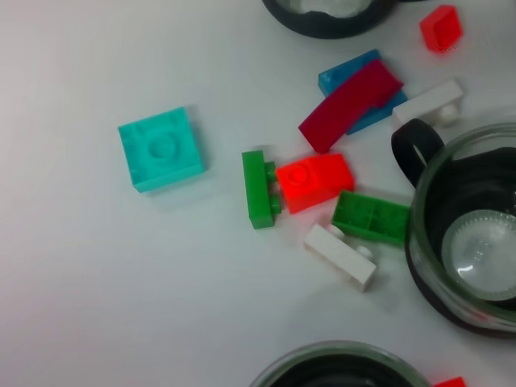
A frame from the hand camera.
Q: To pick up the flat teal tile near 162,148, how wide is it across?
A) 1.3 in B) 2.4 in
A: A
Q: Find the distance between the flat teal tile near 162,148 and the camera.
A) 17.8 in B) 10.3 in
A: B
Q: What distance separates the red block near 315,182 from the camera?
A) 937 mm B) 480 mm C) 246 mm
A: C
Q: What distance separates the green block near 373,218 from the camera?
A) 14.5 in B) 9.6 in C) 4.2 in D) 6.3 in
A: B
